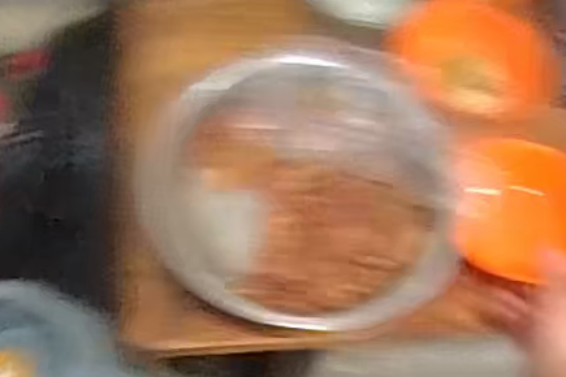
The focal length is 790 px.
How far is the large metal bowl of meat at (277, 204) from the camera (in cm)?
74.0
